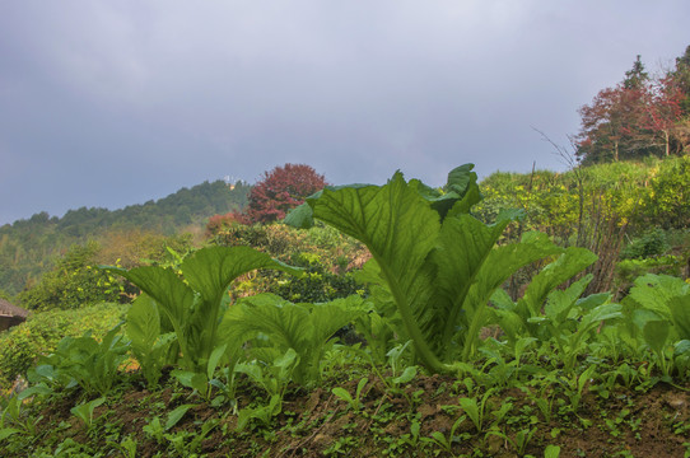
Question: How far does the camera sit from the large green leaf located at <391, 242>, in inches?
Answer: 44.2

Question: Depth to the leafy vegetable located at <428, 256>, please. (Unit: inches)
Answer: 45.5

